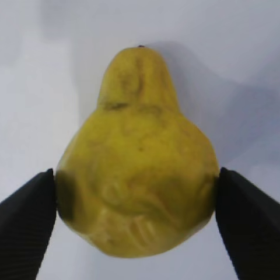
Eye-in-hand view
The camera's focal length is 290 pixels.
**Question:** Give me the in-plane correction for aiming the gripper at the fruit @ (137, 169). Measure in m. Tell me briefly.
**Answer:** Centering the claw on the fruit @ (137, 169) means moving it 0.000 m right and 0.020 m up.

**Question:** i need the depth for the fruit @ (137, 169)
Measure in m. Tell me briefly.
**Answer:** The distance between the lens and the fruit @ (137, 169) is 0.099 m.

